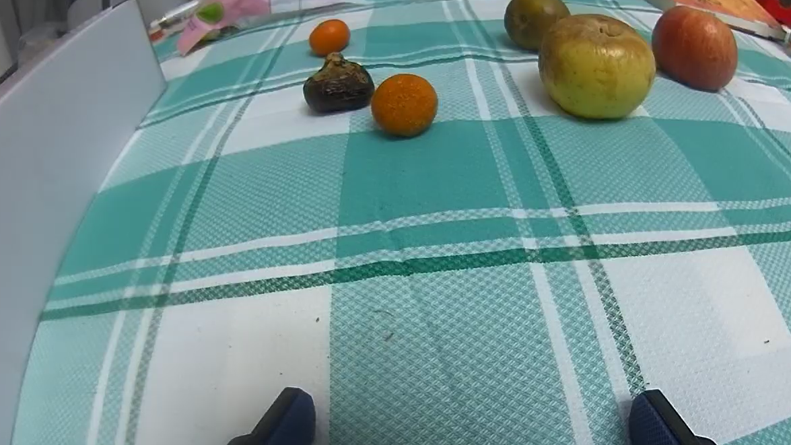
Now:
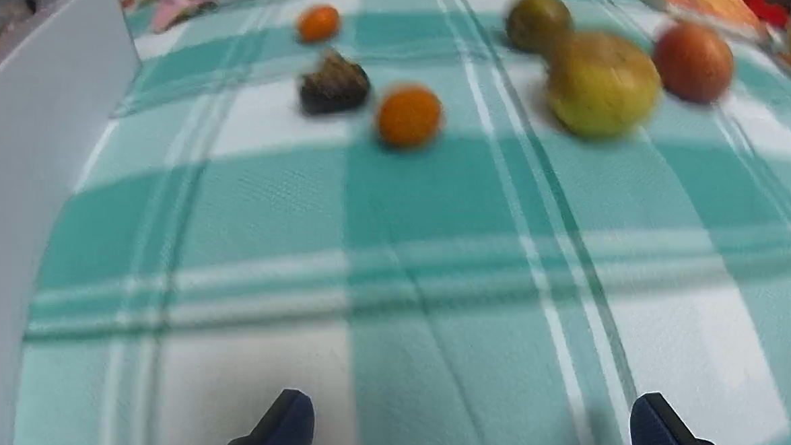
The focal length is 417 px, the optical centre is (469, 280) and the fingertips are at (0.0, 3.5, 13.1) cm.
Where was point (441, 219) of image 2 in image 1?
[433, 196]
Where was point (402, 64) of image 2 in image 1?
[407, 68]
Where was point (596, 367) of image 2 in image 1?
[589, 332]
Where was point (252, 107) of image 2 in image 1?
[263, 111]
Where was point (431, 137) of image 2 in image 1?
[429, 126]
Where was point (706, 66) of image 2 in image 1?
[708, 50]
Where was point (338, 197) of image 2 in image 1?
[335, 181]
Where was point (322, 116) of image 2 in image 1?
[327, 114]
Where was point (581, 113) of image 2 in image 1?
[573, 92]
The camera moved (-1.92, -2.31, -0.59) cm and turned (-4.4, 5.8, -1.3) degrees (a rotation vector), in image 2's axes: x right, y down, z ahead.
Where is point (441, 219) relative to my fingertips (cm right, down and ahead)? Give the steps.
Match in image 1: (433, 196)
Lens distortion: small
Corrected for the turn = (433, 196) rotated by (4.4, -5.8, 1.3) degrees = (391, 159)
Disparity in y = 159 − 219 = -60 px
Pixels from centre = 159 − 280 = -121 px
Depth = (focal length × move down − pixels from centre × move ahead) / disparity = (417 × (-2.31) − (-121) × (-0.59)) / (-60) = (-963.27 − 71.39) / (-60) = -1034.66 / (-60) = 17.2 cm
Right of the camera = (x − centre x) × depth / focal length = (441 − 469) × 17.2 / 417 = -1.2 cm
Down from the camera = (y − centre y) × depth / focal length = (219 − 280) × 17.2 / 417 = -2.5 cm
Offset = (right, down, depth) − fingertips = (-1.2, -2.5, 17.2) − (0.0, 3.5, 13.1) = (-1.2, -6.0, 4.1) cm
Between the fingers? no
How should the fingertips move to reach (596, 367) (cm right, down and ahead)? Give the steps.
Match in image 1: (589, 332)
Lens distortion: small
Corrected for the turn = (589, 332) rotated by (4.4, -5.8, 1.3) degrees = (543, 301)
Disparity in y = 301 − 367 = -66 px
Pixels from centre = 301 − 280 = 21 px
Depth = (focal length × move down − pixels from centre × move ahead) / disparity = (417 × (-2.31) − 21 × (-0.59)) / (-66) = (-963.27 − (-12.39)) / (-66) = -950.88 / (-66) = 14.4 cm
Right of the camera ≈ 4.6 cm
Down from the camera ≈ 3.2 cm
Offset = (right, down, depth) − fingertips = (4.6, 3.2, 14.4) − (0.0, 3.5, 13.1) = (4.6, -0.3, 1.3) cm
Between the fingers? maybe
